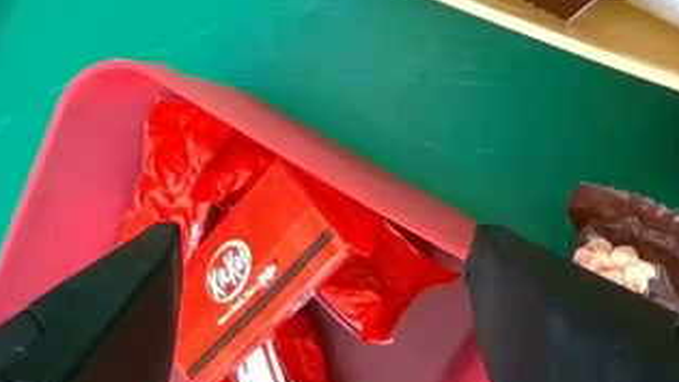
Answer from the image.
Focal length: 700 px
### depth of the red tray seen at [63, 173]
Roughly 17.9 cm.

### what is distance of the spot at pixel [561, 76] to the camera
I'd say 20.3 cm.

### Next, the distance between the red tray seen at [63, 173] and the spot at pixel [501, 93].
They're about 12.5 cm apart.

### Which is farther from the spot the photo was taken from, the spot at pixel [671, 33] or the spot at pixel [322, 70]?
The spot at pixel [322, 70] is more distant.

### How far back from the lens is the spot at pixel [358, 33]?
I'd estimate 21.3 cm.

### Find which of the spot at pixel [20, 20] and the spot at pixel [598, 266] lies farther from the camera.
I think the spot at pixel [20, 20].

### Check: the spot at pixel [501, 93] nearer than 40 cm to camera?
yes

